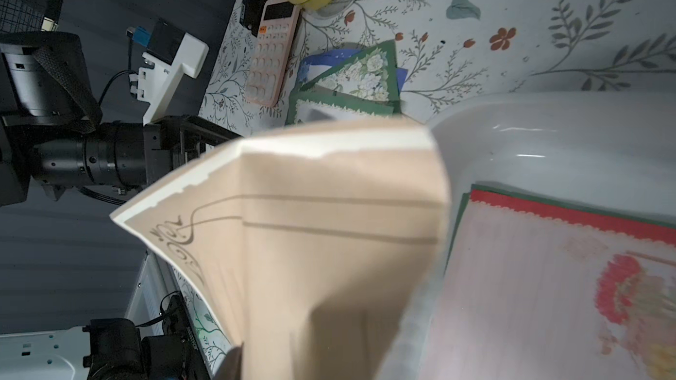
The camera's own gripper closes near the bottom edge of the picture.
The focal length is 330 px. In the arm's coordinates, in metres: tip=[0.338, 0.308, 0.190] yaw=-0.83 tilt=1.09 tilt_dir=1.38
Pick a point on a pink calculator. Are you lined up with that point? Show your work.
Pink calculator: pixel (280, 12)
Spot straight below the gripper: (501, 333)
Gap right in the image ≈ -0.197 m
Gap up in the image ≈ 0.365 m
Image right, in the arm's axes = (cos(yaw), sin(yaw)) = (cos(-0.83), sin(-0.83)) = (0.675, -0.738)
Image up, in the arm's axes = (-sin(yaw), cos(yaw)) = (0.738, 0.675)
Move = gap right × image right + gap up × image up = -0.197 × (0.675, -0.738) + 0.365 × (0.738, 0.675) = (0.136, 0.392) m
Target = tip + move = (0.338, 0.308) + (0.136, 0.392) = (0.474, 0.700) m
Length of the move = √(0.136² + 0.392²) = 0.415 m
Lined up (within 0.02 m)? 0.415 ≥ 0.02, so no
